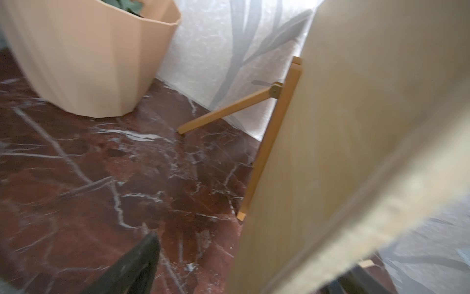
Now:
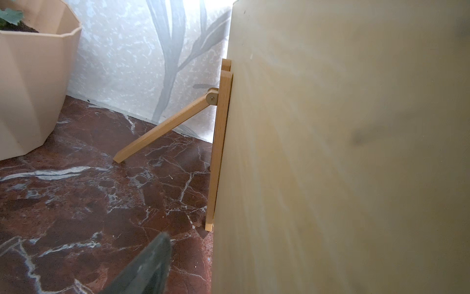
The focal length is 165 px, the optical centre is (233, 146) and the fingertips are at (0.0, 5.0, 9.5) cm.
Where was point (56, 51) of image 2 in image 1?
[164, 36]
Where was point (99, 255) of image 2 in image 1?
[160, 210]
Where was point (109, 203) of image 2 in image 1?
[171, 170]
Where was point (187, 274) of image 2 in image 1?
[224, 251]
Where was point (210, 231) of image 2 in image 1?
[241, 220]
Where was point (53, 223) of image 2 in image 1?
[133, 174]
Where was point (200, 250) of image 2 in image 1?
[236, 235]
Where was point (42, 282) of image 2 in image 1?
[123, 216]
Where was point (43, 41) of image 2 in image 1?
[160, 27]
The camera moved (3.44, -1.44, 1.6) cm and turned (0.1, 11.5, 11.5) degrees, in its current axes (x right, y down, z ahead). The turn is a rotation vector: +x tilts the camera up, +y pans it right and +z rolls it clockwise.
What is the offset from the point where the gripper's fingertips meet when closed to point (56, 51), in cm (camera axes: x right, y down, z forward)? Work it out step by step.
In image 1: (164, 36)
Lens distortion: small
Corrected for the turn = (164, 36) rotated by (-0.1, -11.5, -11.5) degrees = (97, 44)
Disparity in x = 97 - 56 = 41 px
Pixels from centre = 97 - 233 = -136 px
Depth = (focal length · move right - pixels from centre · move ahead) / disparity = (165 · 3.44 - (-136) · 1.6) / 41 = (567.6 - (-217.6)) / 41 = 785.2 / 41 = 19.2 cm
Right of the camera ≈ -20.7 cm
Down from the camera ≈ -10.3 cm
From the fingertips = (right, down, depth) - fingertips = (-20.7, -10.3, 19.2) - (0.0, 5.0, 9.5) = (-20.7, -15.3, 9.7) cm
Between the fingers? no
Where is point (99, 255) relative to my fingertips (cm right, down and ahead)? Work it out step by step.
In image 1: (160, 210)
Lens distortion: small
Corrected for the turn = (160, 210) rotated by (-0.1, -11.5, -11.5) degrees = (133, 236)
Disparity in x = 133 - 99 = 34 px
Pixels from centre = 133 - 233 = -100 px
Depth = (focal length · move right - pixels from centre · move ahead) / disparity = (165 · 3.44 - (-100) · 1.6) / 34 = (567.6 - (-160)) / 34 = 727.6 / 34 = 21.4 cm
Right of the camera ≈ -17.5 cm
Down from the camera ≈ 13.3 cm
From the fingertips = (right, down, depth) - fingertips = (-17.5, 13.3, 21.4) - (0.0, 5.0, 9.5) = (-17.5, 8.3, 11.9) cm
Between the fingers? no
